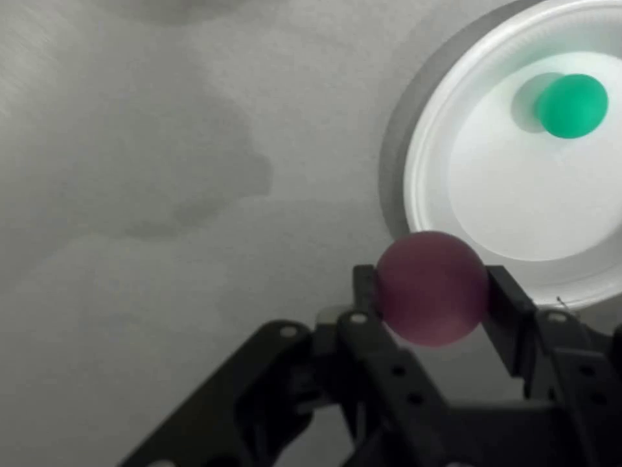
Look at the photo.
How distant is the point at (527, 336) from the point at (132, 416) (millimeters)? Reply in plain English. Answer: The segment joining the point at (132, 416) and the point at (527, 336) has a length of 415 mm.
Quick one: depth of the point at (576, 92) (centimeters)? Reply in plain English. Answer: The distance from the camera to the point at (576, 92) is 27.3 cm.
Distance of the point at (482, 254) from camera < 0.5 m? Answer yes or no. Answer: Yes
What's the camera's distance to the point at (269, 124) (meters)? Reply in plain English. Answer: From the viewpoint of this photo, the point at (269, 124) is 0.321 m away.
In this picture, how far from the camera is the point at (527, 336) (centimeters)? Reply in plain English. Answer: Measured from the camera, the point at (527, 336) is 12.7 cm away.
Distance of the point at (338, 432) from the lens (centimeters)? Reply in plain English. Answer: The point at (338, 432) is at a depth of 45.7 cm.
